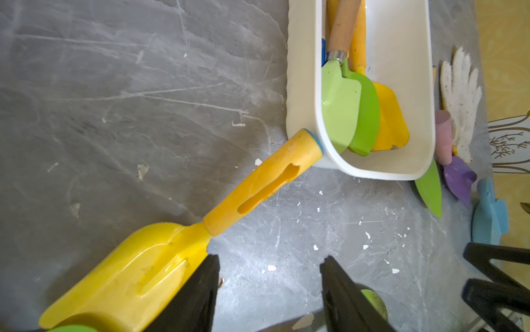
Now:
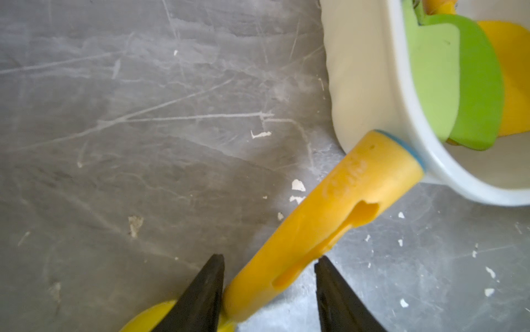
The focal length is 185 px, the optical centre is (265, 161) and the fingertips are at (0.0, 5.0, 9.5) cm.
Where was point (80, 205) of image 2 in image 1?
[101, 150]
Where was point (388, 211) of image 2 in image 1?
[313, 188]
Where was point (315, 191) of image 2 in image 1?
[268, 158]
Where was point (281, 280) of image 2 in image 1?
[242, 209]
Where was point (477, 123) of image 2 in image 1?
[363, 140]
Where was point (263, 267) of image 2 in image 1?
[234, 199]
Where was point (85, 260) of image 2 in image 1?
[101, 190]
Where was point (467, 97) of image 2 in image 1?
[360, 125]
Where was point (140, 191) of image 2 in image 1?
[148, 148]
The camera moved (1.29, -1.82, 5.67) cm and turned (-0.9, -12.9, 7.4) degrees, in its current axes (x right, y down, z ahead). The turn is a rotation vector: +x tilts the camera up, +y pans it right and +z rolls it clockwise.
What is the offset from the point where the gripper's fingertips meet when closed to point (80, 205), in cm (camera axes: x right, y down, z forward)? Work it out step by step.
In image 1: (101, 150)
Lens distortion: small
With the camera's turn undone = (101, 150) rotated by (0.9, 12.9, -7.4) degrees = (164, 165)
Disparity in x = 164 - 80 = 84 px
Pixels from centre = 164 - 265 = -101 px
Depth = (focal length × move right - pixels from centre × move ahead) / disparity = (185 × 1.29 - (-101) × 5.67) / 84 = (238.65 - (-572.67)) / 84 = 811.32 / 84 = 9.7 cm
Right of the camera = (x - centre x) × depth / focal length = (80 - 265) × 9.7 / 185 = -9.7 cm
Down from the camera = (y - centre y) × depth / focal length = (205 - 161) × 9.7 / 185 = 2.3 cm
Offset = (right, down, depth) - fingertips = (-9.7, 2.3, 9.7) - (0.0, 5.0, 9.5) = (-9.7, -2.7, 0.2) cm
Between the fingers? no
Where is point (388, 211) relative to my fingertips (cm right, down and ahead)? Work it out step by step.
In image 1: (313, 188)
Lens distortion: small
With the camera's turn undone = (313, 188) rotated by (0.9, 12.9, -7.4) degrees = (364, 178)
Disparity in y = 178 - 211 = -33 px
Pixels from centre = 178 - 161 = 17 px
Depth = (focal length × move down - pixels from centre × move ahead) / disparity = (185 × (-1.82) - 17 × 5.67) / (-33) = (-336.7 - 96.39) / (-33) = -433.09 / (-33) = 13.1 cm
Right of the camera = (x - centre x) × depth / focal length = (388 - 265) × 13.1 / 185 = 8.7 cm
Down from the camera = (y - centre y) × depth / focal length = (211 - 161) × 13.1 / 185 = 3.5 cm
Offset = (right, down, depth) - fingertips = (8.7, 3.5, 13.1) - (0.0, 5.0, 9.5) = (8.7, -1.5, 3.6) cm
Between the fingers? no
